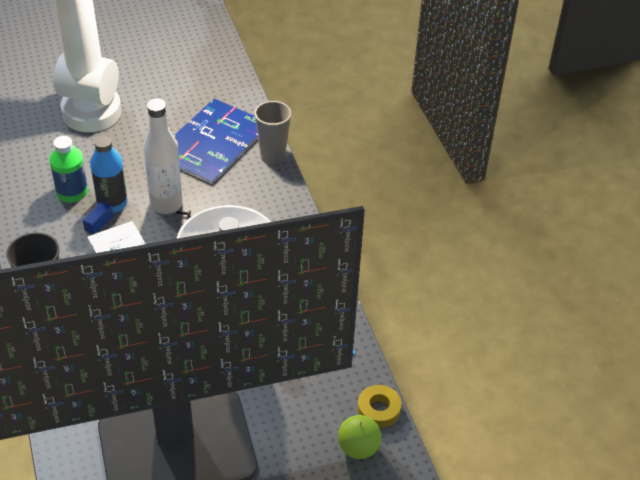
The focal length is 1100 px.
The width of the bottle at (108,175) is 0.06 metres.
The picture puts the block at (97,218) at a depth of 1.94 metres.
The book sits 2.11 metres from the camera.
